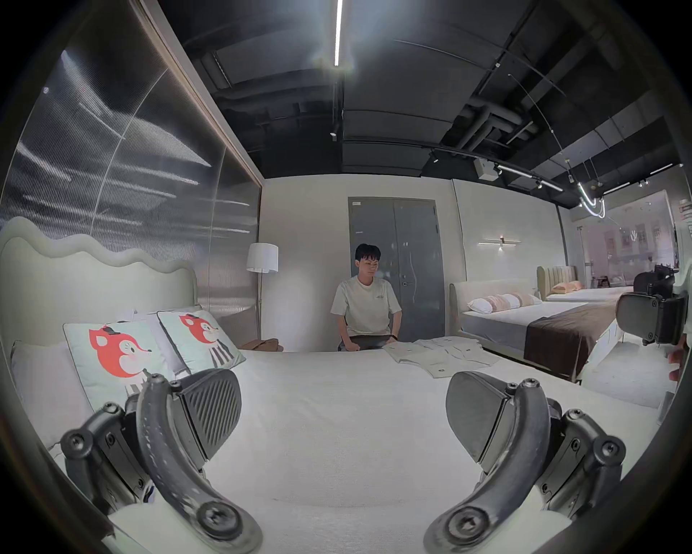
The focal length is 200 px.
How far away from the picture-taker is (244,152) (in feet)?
6.911

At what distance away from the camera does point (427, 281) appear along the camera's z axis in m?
2.938

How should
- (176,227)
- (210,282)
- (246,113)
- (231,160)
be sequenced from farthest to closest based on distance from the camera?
(246,113) > (231,160) > (210,282) > (176,227)

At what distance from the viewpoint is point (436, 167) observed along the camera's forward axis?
3101 millimetres

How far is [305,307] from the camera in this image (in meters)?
2.759

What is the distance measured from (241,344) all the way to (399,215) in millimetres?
2801

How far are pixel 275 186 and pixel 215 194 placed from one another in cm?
140.0

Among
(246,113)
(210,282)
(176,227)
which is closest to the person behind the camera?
(176,227)

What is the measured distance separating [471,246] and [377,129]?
2.332 metres

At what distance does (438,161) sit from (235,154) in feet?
10.790

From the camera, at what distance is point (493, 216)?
10.032 feet

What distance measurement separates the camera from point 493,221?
3049mm

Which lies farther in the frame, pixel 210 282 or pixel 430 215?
pixel 430 215

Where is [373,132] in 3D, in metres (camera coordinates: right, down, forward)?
(0.321, -1.736, 2.064)

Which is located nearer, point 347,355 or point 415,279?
point 347,355

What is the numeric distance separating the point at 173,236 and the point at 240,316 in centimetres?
131.4

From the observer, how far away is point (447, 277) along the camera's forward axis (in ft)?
9.690

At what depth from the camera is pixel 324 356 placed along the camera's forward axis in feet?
3.848

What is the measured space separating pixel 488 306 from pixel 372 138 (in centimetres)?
267.4

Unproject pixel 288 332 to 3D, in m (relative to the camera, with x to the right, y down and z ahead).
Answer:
(-0.796, 0.773, 2.693)

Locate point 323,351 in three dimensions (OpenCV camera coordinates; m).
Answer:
(-0.316, 1.041, 2.724)

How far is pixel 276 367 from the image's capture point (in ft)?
3.222

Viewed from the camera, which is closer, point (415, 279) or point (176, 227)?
point (176, 227)
